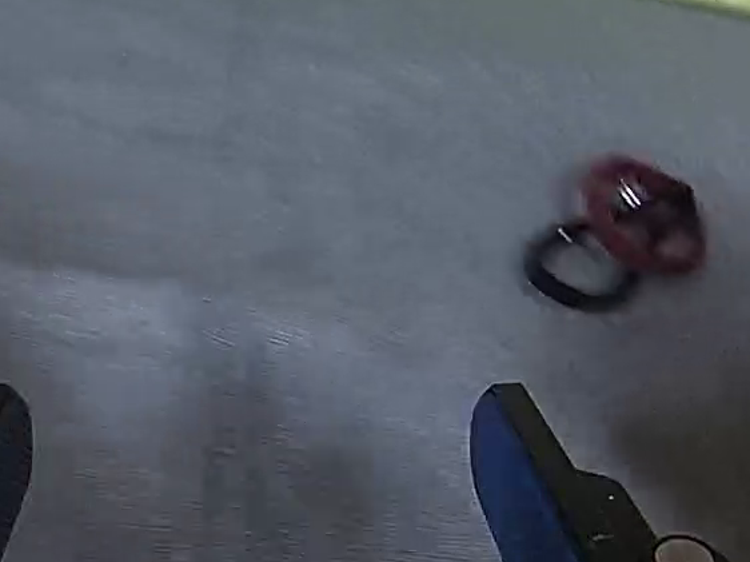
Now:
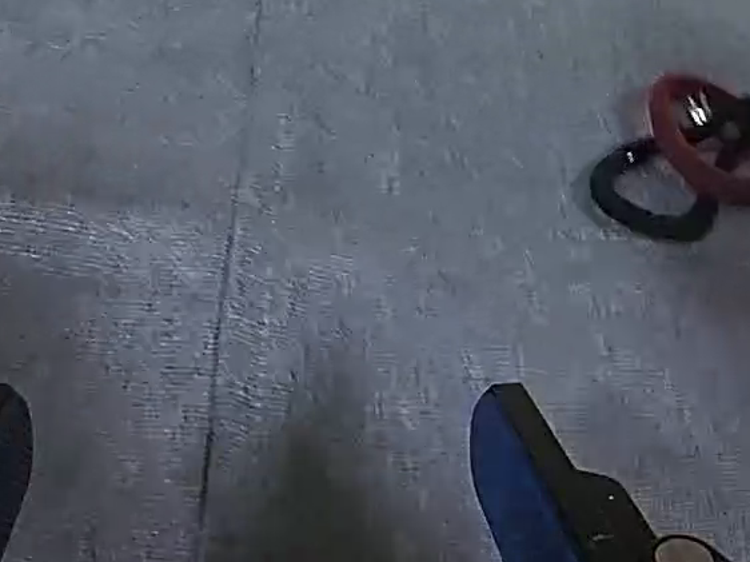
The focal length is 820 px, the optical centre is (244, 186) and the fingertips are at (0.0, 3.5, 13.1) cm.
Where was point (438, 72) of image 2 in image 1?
[395, 152]
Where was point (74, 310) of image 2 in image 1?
[72, 363]
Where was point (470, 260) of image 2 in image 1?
[416, 329]
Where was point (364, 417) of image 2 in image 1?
[328, 464]
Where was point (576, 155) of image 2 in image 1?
[514, 232]
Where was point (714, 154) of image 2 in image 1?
[643, 233]
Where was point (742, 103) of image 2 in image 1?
[673, 185]
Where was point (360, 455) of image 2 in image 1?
[325, 500]
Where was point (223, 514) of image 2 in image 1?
[204, 550]
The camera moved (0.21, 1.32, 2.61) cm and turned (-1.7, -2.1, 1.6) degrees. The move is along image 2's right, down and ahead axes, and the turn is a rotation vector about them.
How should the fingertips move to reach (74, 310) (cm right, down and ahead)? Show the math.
In image 1: (72, 363)
Lens distortion: too large to triangulate
Depth ~ 16.6 cm
Right of the camera = (x - centre x) * depth / focal length = (74 - 244) * 16.6 / 820 = -3.4 cm
Down from the camera = (y - centre y) * depth / focal length = (310 - 186) * 16.6 / 820 = 2.5 cm
Offset = (right, down, depth) - fingertips = (-3.4, 2.5, 16.6) - (0.0, 3.5, 13.1) = (-3.4, -1.0, 3.5) cm
Would the fingertips close on that exact spot? no
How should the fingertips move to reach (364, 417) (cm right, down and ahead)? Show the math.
In image 1: (328, 464)
Lens distortion: too large to triangulate
Depth ~ 15.7 cm
Right of the camera ~ 2.4 cm
Down from the camera ~ 4.6 cm
Offset = (right, down, depth) - fingertips = (2.4, 4.6, 15.7) - (0.0, 3.5, 13.1) = (2.4, 1.1, 2.6) cm
Would the fingertips close on that exact spot? no
